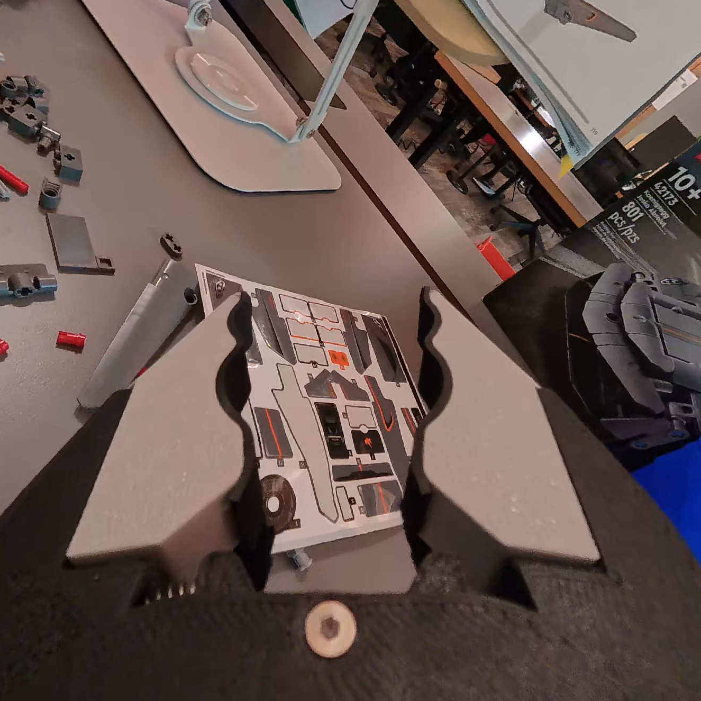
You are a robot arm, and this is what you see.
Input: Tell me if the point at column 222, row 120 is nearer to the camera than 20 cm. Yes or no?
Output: no
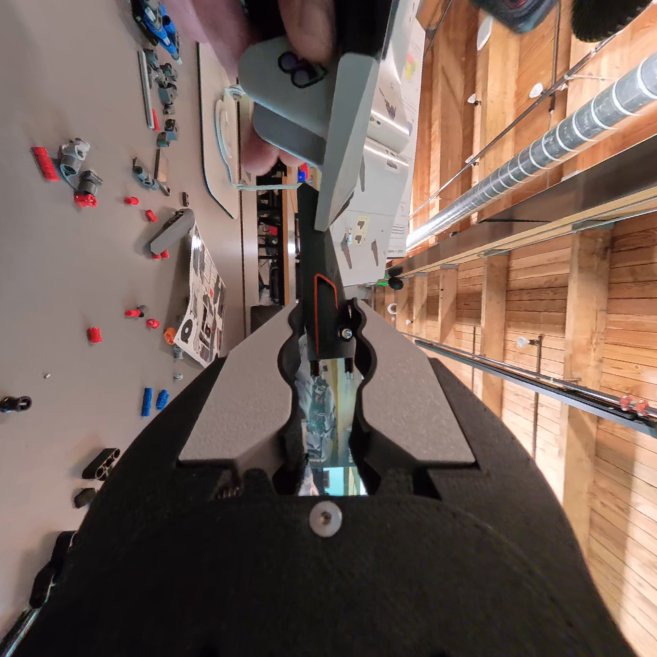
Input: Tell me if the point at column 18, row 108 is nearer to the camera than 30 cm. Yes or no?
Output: yes
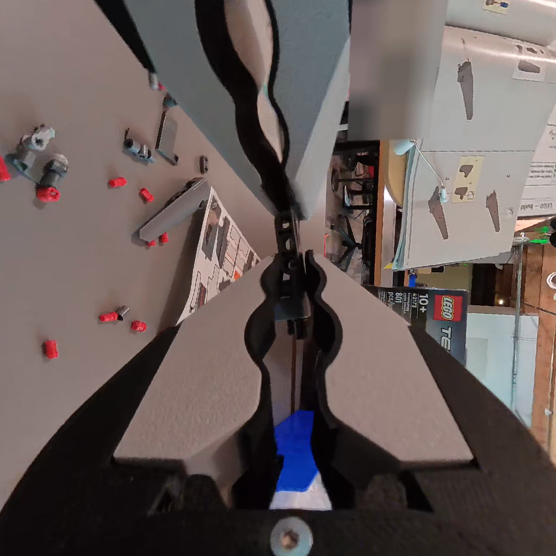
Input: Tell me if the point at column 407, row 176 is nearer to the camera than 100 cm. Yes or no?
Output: yes
